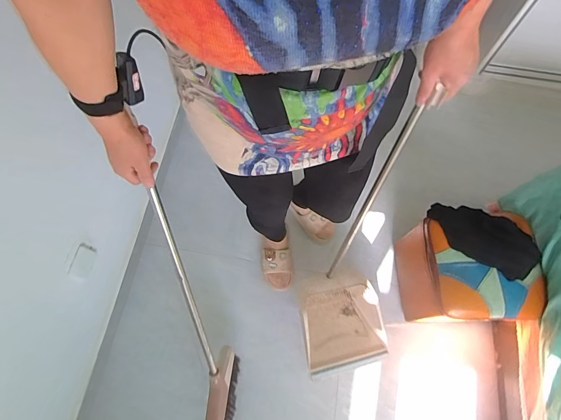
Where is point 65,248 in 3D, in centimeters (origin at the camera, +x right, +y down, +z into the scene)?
(-55.0, 9.8, 86.2)

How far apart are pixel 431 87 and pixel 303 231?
0.876 m

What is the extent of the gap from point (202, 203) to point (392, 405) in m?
0.974

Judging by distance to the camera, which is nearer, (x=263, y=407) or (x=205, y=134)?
(x=205, y=134)

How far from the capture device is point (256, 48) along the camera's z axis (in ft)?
0.738

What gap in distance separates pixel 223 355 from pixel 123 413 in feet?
1.475

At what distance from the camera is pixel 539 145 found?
5.567ft

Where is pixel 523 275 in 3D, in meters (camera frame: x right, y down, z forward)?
(0.641, 0.172, 0.889)

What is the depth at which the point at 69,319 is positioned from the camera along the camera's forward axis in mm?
915

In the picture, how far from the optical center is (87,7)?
0.344 metres

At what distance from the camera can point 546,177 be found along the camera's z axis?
984mm

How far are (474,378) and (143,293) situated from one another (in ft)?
4.041

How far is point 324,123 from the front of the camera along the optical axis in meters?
0.430

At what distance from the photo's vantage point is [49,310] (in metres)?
0.836

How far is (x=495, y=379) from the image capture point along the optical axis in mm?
1152

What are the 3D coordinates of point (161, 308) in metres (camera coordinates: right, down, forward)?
(-0.449, 0.371, 1.270)

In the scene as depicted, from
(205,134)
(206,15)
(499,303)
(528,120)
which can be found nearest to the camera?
(206,15)

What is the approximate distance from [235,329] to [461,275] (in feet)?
2.556

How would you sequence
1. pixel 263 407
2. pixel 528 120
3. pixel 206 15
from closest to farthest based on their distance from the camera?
pixel 206 15 → pixel 263 407 → pixel 528 120

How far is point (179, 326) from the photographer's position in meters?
1.266

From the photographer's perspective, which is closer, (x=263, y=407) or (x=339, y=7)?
(x=339, y=7)

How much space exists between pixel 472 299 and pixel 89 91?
977mm

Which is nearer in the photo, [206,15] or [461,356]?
[206,15]
